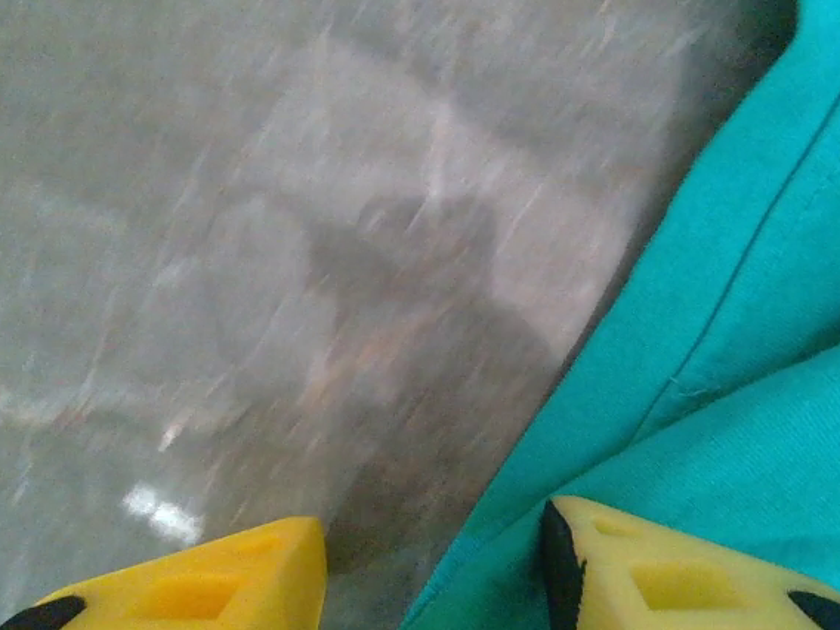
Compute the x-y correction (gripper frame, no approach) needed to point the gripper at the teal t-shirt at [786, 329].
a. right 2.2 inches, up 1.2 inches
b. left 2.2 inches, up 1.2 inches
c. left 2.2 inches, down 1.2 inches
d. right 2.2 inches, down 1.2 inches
a.
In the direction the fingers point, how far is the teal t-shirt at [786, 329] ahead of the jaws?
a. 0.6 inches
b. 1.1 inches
a.
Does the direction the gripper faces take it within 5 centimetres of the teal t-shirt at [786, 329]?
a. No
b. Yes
a.
